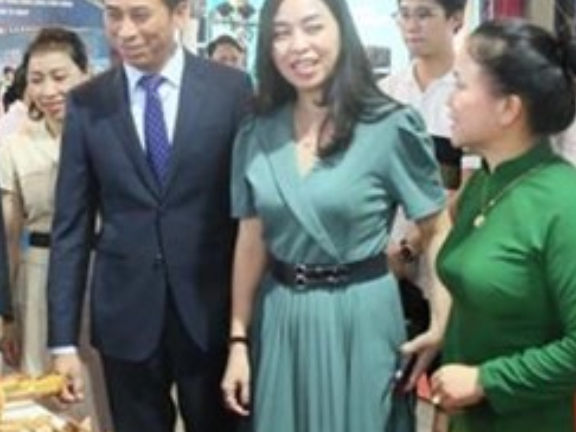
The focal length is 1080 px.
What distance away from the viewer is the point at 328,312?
6.26ft

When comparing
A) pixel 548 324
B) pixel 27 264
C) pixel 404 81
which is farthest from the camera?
pixel 404 81

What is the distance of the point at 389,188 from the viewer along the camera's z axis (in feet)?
6.35

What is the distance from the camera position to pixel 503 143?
1764mm

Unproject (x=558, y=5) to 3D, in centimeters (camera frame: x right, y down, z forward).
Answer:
(259, -202, 1059)

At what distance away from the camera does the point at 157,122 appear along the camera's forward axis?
2.12 meters

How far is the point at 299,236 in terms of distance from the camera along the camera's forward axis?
1901mm

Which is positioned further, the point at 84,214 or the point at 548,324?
the point at 84,214

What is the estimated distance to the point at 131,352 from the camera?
6.95 ft

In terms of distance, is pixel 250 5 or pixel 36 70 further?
pixel 250 5

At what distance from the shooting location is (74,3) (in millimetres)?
9100

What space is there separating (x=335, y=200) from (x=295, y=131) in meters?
0.18

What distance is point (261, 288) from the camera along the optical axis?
204cm

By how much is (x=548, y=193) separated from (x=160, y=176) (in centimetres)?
78

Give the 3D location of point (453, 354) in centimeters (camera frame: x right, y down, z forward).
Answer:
(28, 23, 182)

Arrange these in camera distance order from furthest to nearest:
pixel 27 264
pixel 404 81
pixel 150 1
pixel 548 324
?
pixel 404 81, pixel 27 264, pixel 150 1, pixel 548 324

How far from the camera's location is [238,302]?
2.08m

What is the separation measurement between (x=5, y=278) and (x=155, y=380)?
20.1 inches

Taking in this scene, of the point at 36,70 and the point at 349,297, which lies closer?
the point at 349,297

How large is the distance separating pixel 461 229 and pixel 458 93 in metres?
0.22

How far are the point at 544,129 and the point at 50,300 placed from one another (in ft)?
3.40

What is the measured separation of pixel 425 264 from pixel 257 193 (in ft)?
2.74

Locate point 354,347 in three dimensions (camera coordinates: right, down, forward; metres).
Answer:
(0.12, 0.23, 1.91)
